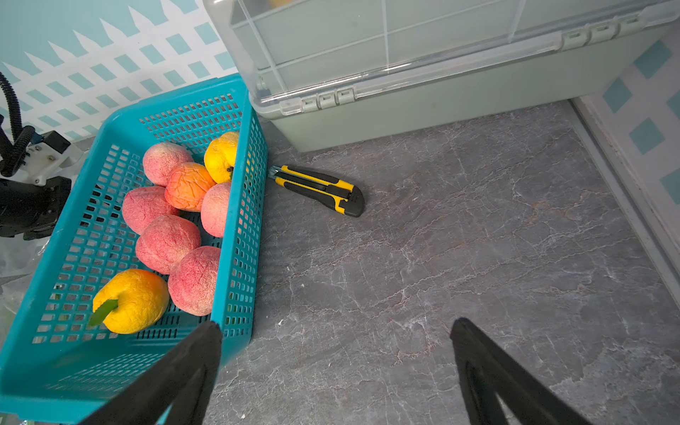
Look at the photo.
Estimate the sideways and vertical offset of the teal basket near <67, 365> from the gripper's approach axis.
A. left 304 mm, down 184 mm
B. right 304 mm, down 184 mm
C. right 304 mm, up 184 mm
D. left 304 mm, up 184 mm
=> A.
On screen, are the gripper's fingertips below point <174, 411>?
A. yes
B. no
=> B.
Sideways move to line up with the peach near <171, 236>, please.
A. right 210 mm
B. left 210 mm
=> B.
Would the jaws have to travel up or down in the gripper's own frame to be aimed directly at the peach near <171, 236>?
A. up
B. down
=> B.
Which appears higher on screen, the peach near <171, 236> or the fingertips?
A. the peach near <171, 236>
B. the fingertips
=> A.
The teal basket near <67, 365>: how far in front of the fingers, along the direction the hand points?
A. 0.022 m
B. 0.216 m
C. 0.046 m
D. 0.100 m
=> D.
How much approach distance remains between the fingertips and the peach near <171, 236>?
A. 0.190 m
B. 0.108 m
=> A.
